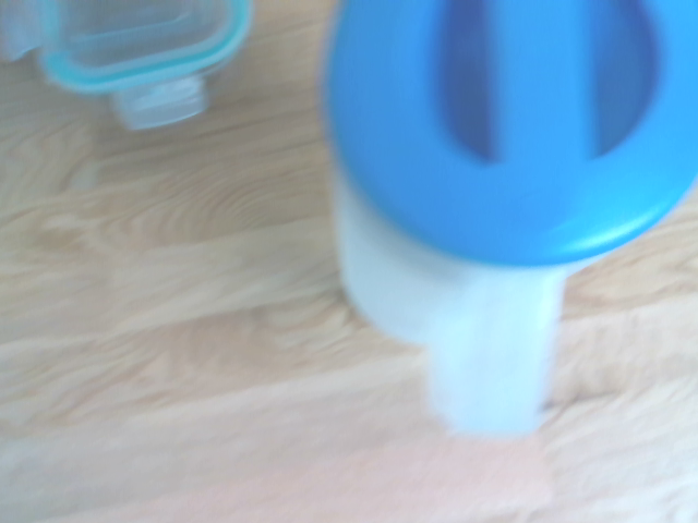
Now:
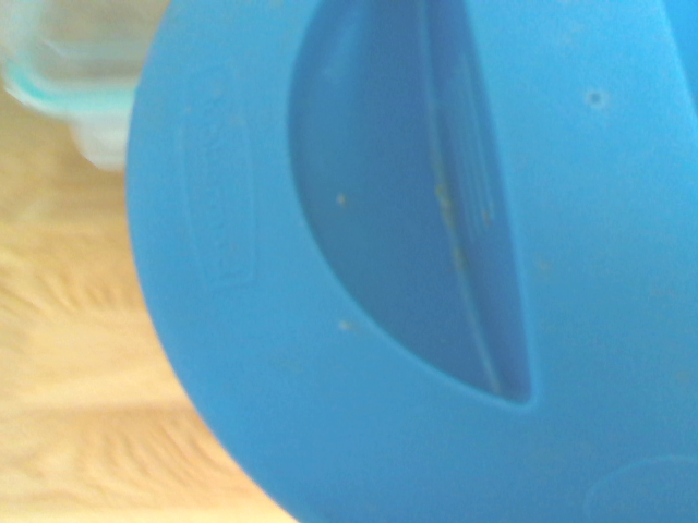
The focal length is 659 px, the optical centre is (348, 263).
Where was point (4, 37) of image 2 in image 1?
[41, 38]
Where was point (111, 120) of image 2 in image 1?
[143, 90]
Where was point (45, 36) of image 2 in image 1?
[70, 31]
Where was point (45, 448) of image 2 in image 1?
[146, 361]
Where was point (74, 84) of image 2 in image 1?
[106, 66]
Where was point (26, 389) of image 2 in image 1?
[119, 320]
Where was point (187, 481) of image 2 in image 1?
[263, 362]
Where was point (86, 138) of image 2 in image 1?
[126, 109]
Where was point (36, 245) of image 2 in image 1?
[95, 208]
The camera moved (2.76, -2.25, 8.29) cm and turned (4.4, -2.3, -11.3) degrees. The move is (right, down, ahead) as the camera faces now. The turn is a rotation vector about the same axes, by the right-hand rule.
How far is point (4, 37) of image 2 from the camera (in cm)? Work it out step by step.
In image 1: (41, 38)
Lens distortion: small
Without the rotation = (41, 38) rotated by (-4.4, 2.3, 11.3) degrees = (123, 46)
Disparity in x = 123 - 4 = 119 px
Pixels from centre = 123 - 348 = -225 px
Depth = (focal length * move right - pixels from centre * move ahead) / disparity = (659 * 2.76 - (-225) * 8.29) / 119 = (1818.84 - (-1865.25)) / 119 = 3684.09 / 119 = 31.0 cm
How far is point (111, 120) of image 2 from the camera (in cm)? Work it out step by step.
In image 1: (143, 90)
Lens distortion: small
Without the rotation = (143, 90) rotated by (-4.4, 2.3, 11.3) degrees = (207, 111)
Disparity in x = 207 - 111 = 96 px
Pixels from centre = 207 - 348 = -141 px
Depth = (focal length * move right - pixels from centre * move ahead) / disparity = (659 * 2.76 - (-141) * 8.29) / 96 = (1818.84 - (-1168.89)) / 96 = 2987.73 / 96 = 31.1 cm
